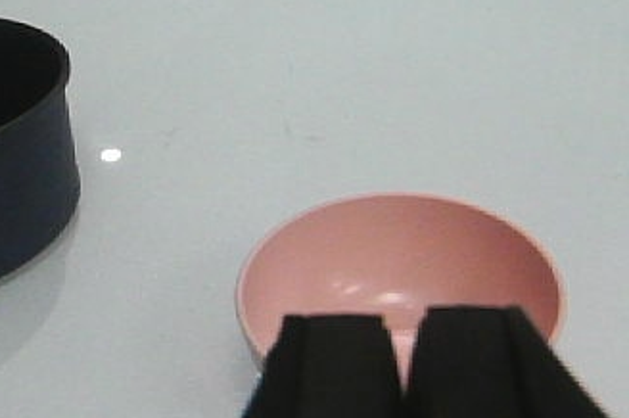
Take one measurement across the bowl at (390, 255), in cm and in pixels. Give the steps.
Actual span: about 13.3 cm
Opposite edges: (238, 285), (559, 285)
Apparent span = 559 - 238 = 321 px
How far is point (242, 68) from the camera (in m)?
0.69
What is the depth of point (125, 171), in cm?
56.2
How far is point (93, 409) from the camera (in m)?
0.40
